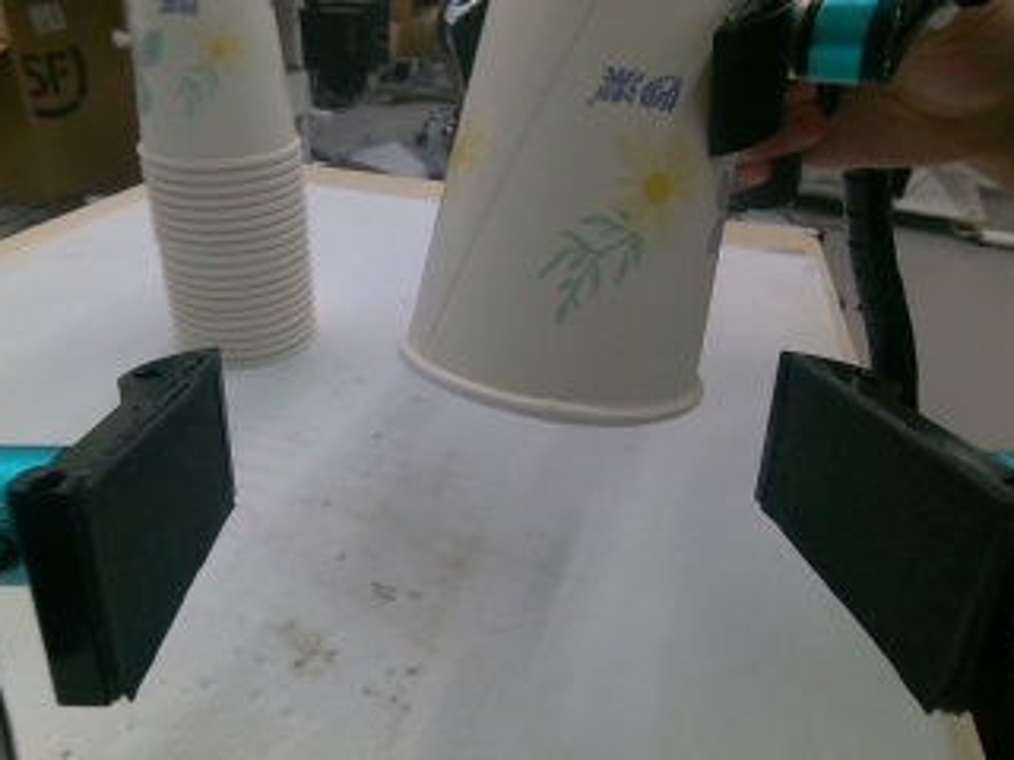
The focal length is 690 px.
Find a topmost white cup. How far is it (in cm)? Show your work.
Position in the image: (213, 96)
Edges: (139, 84), (284, 69)
Span in pixels = sqrt((284 - 139)^2 + (84 - 69)^2) = 146 px
True span: about 6.0 cm
Depth = focal length * true span / span in pixels = 690 * 6.0 / 146 = 28.4 cm
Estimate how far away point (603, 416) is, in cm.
14.1
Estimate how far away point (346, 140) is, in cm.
328.1
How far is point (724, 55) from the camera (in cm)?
12.0
